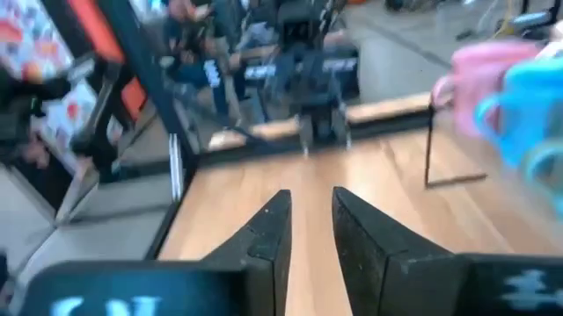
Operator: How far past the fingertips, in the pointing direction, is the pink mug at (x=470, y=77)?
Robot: 259 millimetres.
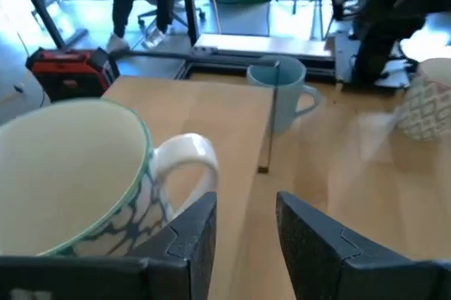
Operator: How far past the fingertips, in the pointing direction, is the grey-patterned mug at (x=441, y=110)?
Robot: 279 millimetres.
